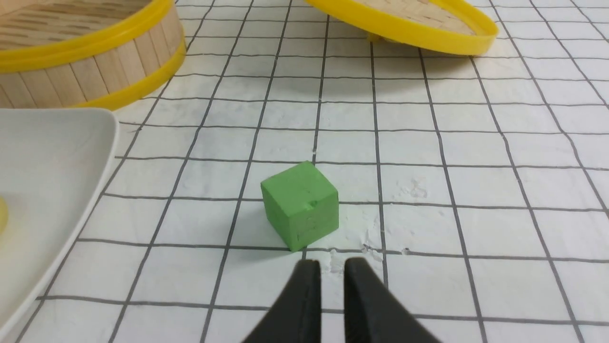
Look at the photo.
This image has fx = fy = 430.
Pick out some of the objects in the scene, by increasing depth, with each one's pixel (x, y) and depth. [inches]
green cube: [301, 204], 9.5 in
white bowl: [54, 164], 12.4 in
round wooden basket: [111, 55], 13.9 in
yellow tray: [456, 27], 18.0 in

